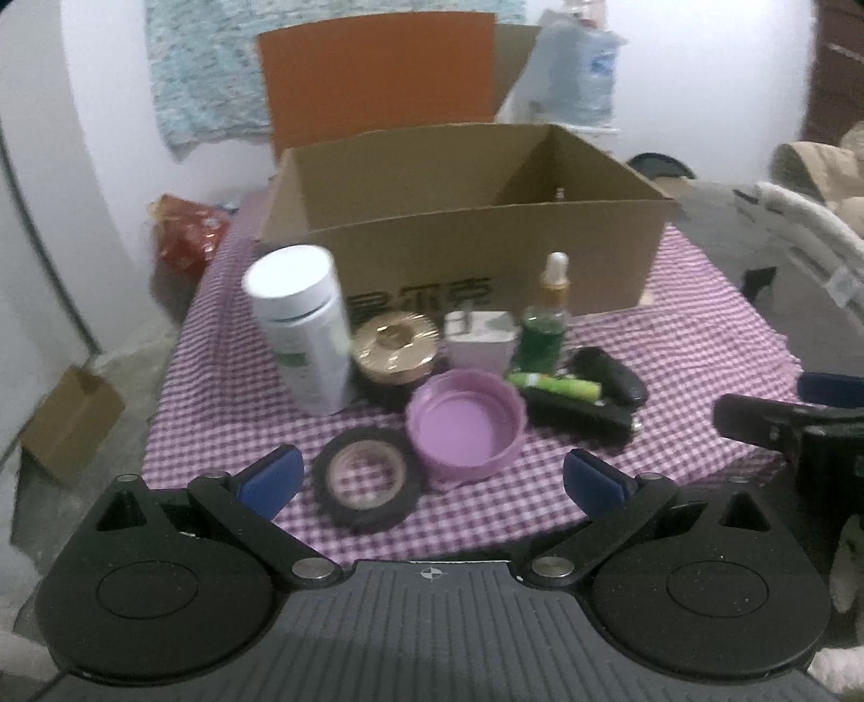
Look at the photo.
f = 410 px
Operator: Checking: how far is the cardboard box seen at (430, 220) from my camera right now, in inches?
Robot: approx. 9.3 inches
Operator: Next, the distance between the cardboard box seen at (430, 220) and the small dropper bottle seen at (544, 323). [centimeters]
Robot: approx. 9.5 centimeters
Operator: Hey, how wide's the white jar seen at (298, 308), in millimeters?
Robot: approx. 48 millimeters
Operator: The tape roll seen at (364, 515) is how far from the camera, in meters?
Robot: approx. 0.208 meters
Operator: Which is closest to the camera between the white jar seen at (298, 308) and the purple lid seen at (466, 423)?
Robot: the white jar
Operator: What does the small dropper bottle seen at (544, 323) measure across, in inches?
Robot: approx. 1.1 inches
